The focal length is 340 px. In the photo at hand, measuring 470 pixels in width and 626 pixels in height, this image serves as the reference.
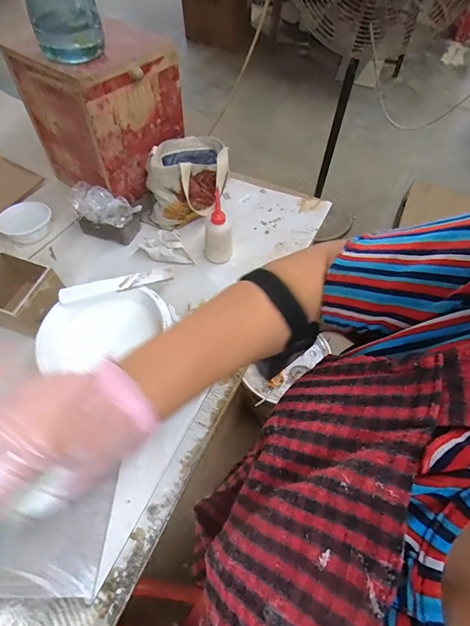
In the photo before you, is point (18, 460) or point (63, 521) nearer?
point (18, 460)

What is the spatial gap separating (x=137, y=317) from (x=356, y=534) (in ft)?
1.84

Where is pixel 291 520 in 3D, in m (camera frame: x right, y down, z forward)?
(0.031, 0.115, 0.189)

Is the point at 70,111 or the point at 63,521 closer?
the point at 63,521

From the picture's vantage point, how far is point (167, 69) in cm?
72.5

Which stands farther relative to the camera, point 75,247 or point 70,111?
point 75,247

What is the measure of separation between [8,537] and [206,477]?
1.10 m

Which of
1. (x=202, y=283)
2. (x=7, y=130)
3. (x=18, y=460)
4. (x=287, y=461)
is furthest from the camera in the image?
(x=7, y=130)

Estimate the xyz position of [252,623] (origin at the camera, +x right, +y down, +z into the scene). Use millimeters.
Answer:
(9, 160, 177)

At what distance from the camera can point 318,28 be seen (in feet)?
3.94

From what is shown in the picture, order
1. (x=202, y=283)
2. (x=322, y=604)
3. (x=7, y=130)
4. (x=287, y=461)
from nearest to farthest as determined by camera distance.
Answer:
(x=322, y=604) < (x=287, y=461) < (x=202, y=283) < (x=7, y=130)

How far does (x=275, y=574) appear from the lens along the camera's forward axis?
18.5cm

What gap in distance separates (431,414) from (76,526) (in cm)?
23.2

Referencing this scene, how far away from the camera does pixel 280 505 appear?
19.9 centimetres

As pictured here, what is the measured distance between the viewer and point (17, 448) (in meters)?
0.18

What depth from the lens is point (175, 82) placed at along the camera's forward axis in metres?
0.76

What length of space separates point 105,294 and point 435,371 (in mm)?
581

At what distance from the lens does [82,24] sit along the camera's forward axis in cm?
60.5

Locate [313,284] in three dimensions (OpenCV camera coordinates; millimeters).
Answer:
(66, -24, 287)

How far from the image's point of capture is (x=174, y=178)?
0.73 meters

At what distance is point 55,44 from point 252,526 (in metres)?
0.80

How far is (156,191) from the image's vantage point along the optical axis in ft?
2.48

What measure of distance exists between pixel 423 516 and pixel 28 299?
644 mm
